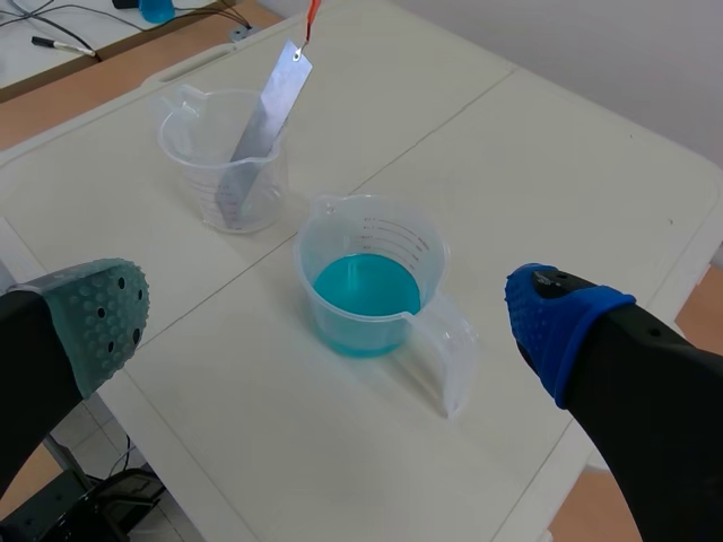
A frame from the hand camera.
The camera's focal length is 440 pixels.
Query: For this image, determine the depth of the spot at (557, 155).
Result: 0.452 m.
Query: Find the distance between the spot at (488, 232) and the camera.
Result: 0.395 m.
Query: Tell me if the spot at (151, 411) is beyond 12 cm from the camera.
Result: Yep.
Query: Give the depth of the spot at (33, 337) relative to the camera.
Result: 0.079 m.
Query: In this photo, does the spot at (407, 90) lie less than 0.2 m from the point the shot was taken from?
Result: Nope.
